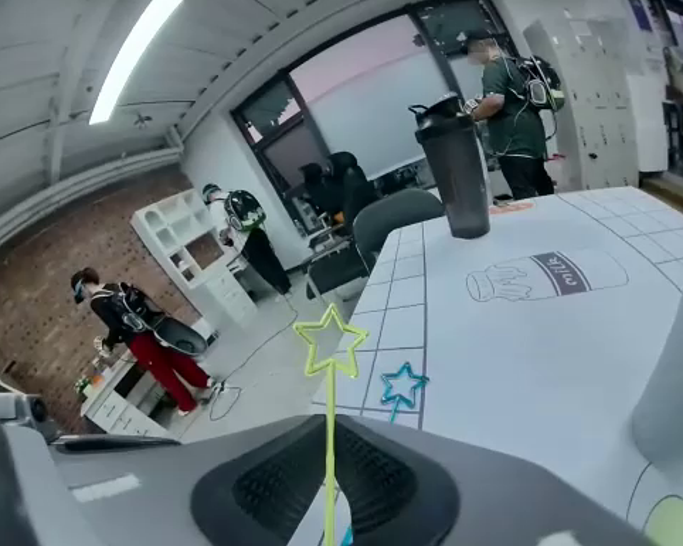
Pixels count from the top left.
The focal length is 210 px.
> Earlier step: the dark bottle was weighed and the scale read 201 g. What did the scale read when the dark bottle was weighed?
201 g
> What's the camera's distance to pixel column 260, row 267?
Approximately 7.7 feet.
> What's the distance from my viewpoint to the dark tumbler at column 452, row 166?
1.0 feet or so.
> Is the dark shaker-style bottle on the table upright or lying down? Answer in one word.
Upright
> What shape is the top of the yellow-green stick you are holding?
It is an open outline of a five-pointed star.
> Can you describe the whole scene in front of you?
I'm at a white table with printed drawings on it, with a yellow-green star stick at my gripper and a dark bottle standing further back. Behind it is a room with office chairs, white shelving, lockers and a brick-patterned wall. Three people wearing backpack-like gear are standing at different spots around the room.
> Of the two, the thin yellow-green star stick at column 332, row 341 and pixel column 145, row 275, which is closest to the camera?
The thin yellow-green star stick at column 332, row 341, it seems.
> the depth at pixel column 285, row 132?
Around 8.6 feet.
